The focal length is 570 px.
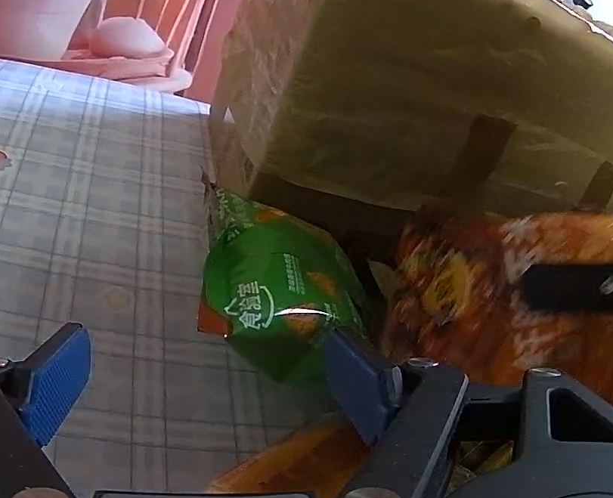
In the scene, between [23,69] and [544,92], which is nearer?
[544,92]

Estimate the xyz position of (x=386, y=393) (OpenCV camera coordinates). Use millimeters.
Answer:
(16, 27, 104)

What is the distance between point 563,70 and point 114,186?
0.301 metres

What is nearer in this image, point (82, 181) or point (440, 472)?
point (440, 472)

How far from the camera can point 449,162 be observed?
31.5cm

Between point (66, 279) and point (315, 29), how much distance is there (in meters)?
0.192

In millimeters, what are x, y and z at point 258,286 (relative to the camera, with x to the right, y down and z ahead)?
(-20, 16, 240)

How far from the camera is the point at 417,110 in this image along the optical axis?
0.954 ft

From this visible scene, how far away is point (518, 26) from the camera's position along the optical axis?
262 millimetres

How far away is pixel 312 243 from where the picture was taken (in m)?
0.276

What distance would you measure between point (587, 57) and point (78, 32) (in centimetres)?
48.8

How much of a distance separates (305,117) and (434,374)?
0.676 ft

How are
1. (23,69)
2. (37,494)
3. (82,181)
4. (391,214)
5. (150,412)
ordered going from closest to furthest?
(37,494), (150,412), (391,214), (82,181), (23,69)

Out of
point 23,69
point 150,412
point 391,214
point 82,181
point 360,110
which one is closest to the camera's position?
point 150,412

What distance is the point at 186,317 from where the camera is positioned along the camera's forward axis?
1.033 feet

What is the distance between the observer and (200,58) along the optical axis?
24.94 inches

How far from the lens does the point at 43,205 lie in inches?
13.06

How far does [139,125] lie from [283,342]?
0.285 meters

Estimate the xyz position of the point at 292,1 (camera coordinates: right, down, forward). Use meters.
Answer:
(-0.004, -0.132, 0.283)

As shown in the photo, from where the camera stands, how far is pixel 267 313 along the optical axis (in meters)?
0.231

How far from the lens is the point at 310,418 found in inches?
11.75

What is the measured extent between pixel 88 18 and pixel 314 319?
455 millimetres
